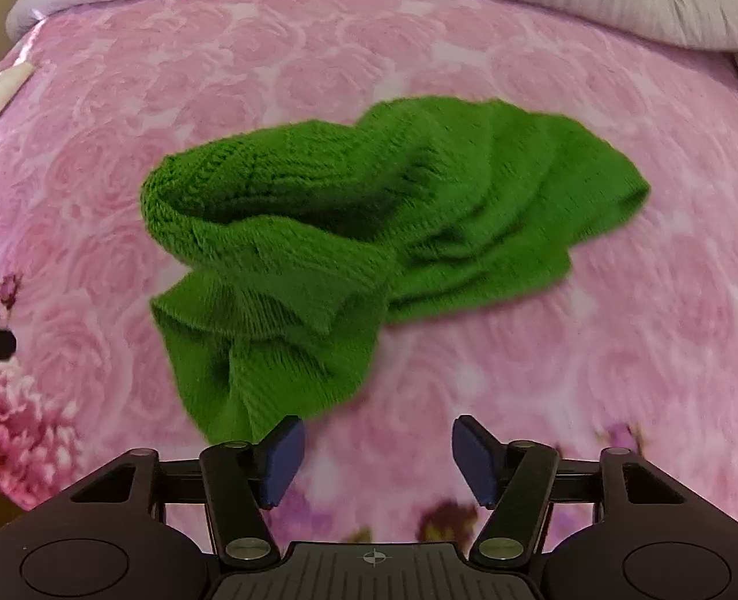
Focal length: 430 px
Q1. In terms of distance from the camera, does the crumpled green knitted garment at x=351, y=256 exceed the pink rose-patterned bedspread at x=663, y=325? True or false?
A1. false

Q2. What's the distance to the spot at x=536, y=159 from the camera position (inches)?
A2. 13.3 in

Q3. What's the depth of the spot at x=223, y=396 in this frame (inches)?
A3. 11.4 in

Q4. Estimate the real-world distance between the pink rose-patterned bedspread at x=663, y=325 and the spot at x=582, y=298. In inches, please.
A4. 3.5 in

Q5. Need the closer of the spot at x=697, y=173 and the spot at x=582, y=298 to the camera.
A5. the spot at x=582, y=298

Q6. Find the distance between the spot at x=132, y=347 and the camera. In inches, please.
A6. 12.7 in

